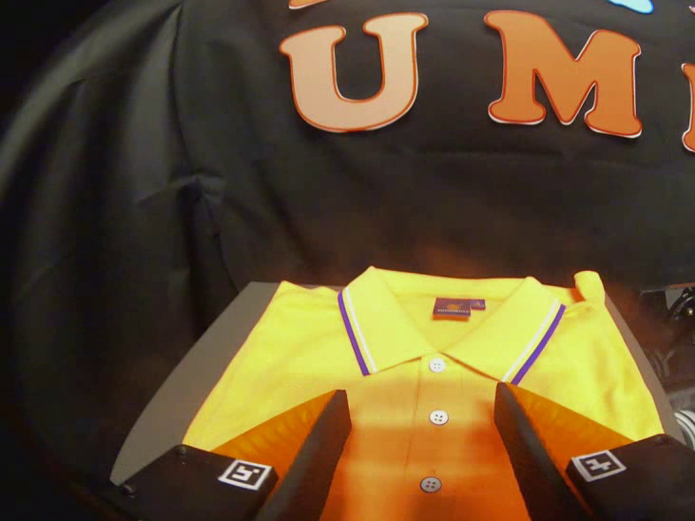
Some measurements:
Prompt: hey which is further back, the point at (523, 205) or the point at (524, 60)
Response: the point at (523, 205)

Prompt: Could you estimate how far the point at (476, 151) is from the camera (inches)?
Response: roughly 22.2 inches

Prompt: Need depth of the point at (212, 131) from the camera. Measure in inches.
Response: roughly 26.3 inches

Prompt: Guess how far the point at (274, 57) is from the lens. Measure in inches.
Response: roughly 21.8 inches

